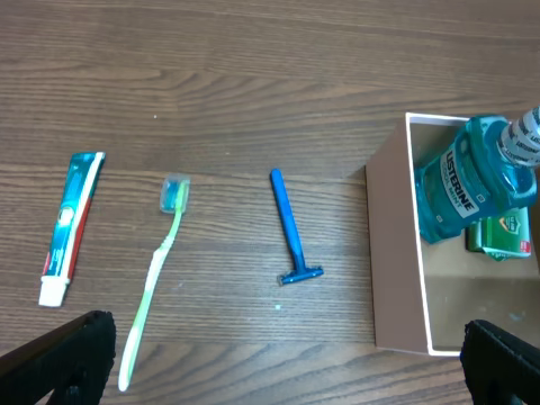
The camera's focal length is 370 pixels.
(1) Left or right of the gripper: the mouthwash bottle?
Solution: right
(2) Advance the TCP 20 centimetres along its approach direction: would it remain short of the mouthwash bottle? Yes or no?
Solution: no
